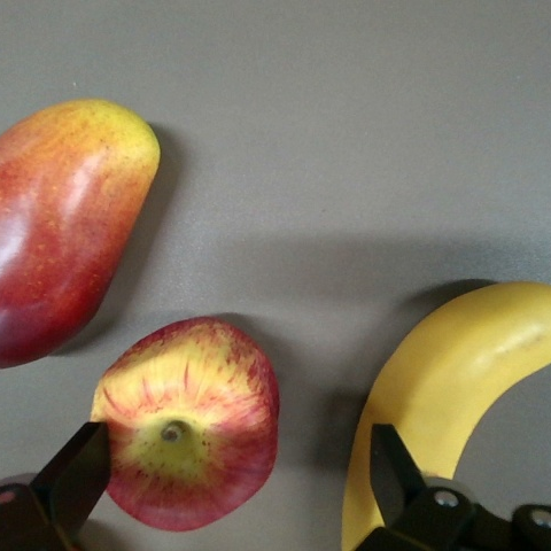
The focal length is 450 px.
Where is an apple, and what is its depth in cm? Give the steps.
Position in the image: (189, 423)
Endpoints: (169, 325), (209, 523)
Size in pixels = √((209 - 169)² + (523 - 325)²) = 202 px
Physical size ≈ 7.0 cm
Depth = focal length × physical size / size in pixels = 450 × 7.0 / 202 = 15.6 cm
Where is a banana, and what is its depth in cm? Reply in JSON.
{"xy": [459, 390], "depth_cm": 16.4}
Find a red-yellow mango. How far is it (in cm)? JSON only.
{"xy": [35, 230], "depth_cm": 15.6}
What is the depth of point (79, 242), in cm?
16.3
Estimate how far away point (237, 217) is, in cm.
20.5
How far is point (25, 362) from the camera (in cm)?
17.8
